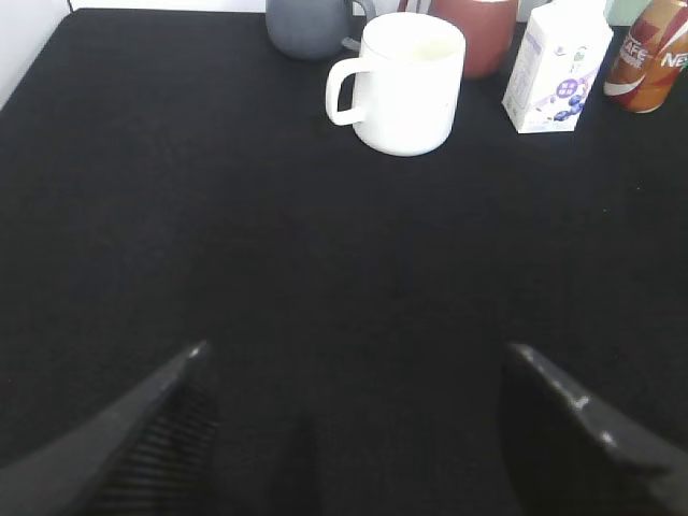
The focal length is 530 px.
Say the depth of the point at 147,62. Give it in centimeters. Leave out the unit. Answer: 51.0
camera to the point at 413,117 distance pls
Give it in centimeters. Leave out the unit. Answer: 41.7
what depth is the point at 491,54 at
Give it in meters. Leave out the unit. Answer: 0.503
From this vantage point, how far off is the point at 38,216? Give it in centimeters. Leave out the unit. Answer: 37.2
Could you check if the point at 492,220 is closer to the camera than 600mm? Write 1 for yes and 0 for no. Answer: 1
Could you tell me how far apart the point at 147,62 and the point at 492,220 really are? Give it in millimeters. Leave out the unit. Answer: 356
